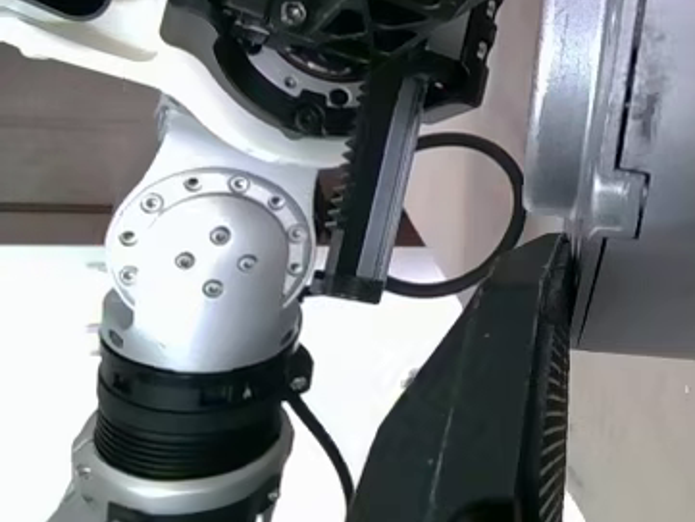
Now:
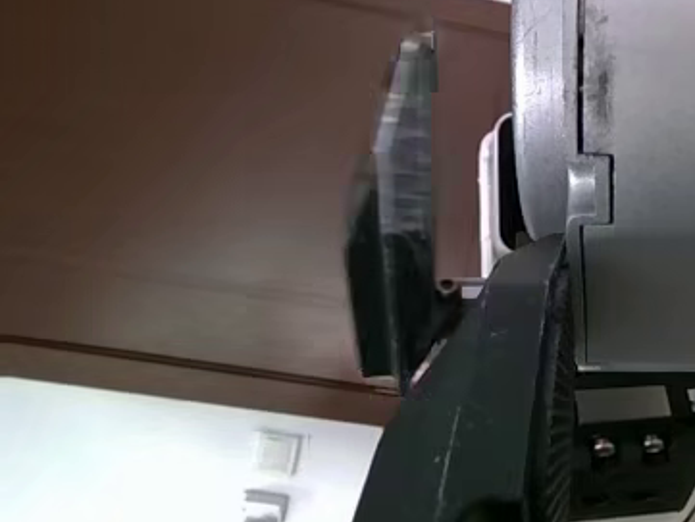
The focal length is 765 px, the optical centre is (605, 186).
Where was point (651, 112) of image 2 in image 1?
moved
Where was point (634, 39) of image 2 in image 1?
moved
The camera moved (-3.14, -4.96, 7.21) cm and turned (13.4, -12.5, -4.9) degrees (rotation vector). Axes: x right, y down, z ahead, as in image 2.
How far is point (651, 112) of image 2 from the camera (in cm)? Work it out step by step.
Match in image 1: it moved, so can't triangulate
Depth by eye ~ 8.1 cm
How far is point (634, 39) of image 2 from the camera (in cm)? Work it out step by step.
Match in image 1: it moved, so can't triangulate
Depth by eye ~ 8.0 cm
